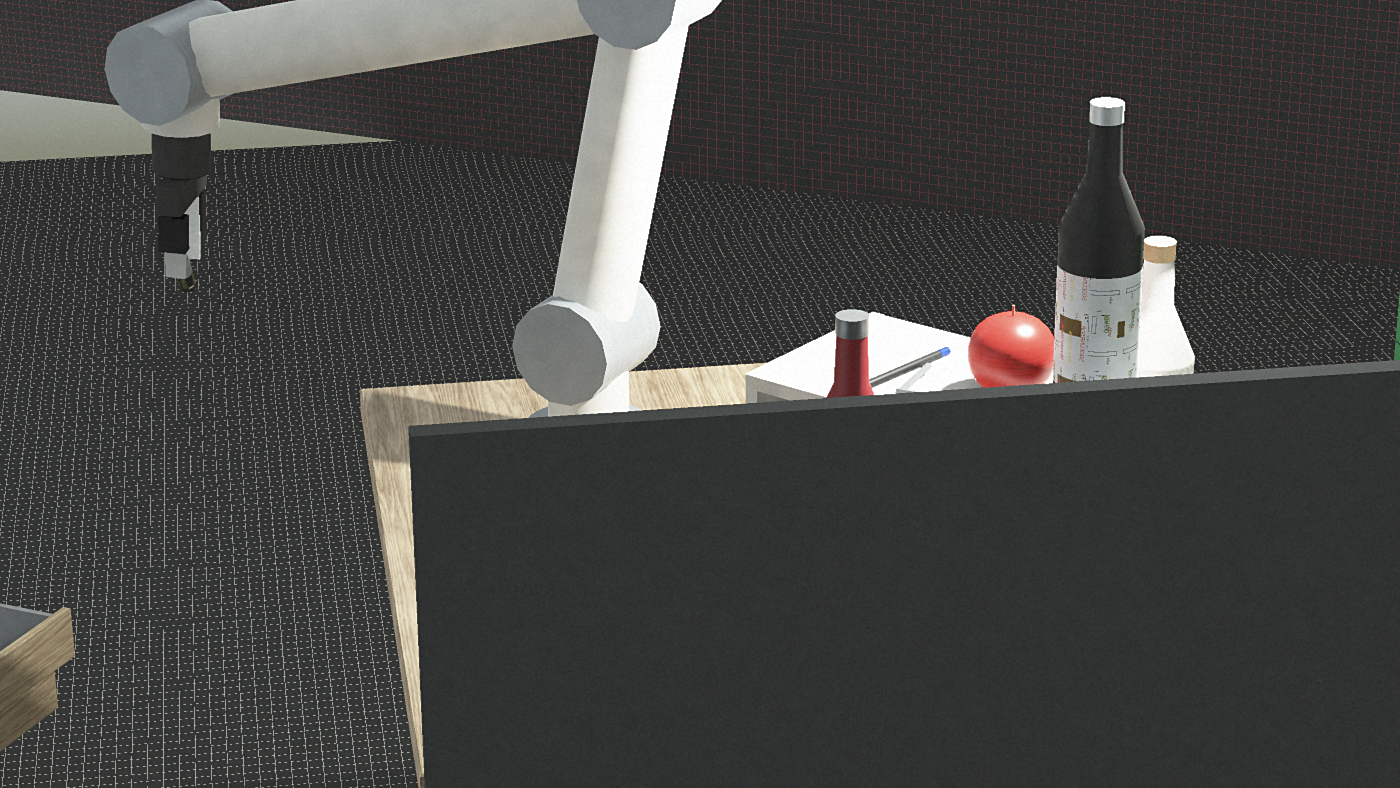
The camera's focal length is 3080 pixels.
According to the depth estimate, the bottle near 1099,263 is 2.72 metres from the camera.
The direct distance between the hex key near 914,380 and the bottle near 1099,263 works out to 0.25 metres.
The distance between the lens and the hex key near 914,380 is 2.89 metres.
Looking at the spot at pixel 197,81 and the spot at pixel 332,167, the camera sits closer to the spot at pixel 197,81.
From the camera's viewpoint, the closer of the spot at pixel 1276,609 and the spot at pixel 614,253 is the spot at pixel 1276,609.
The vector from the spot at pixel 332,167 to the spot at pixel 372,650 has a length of 2.50 metres.
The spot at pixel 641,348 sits 3.14 metres from the camera.
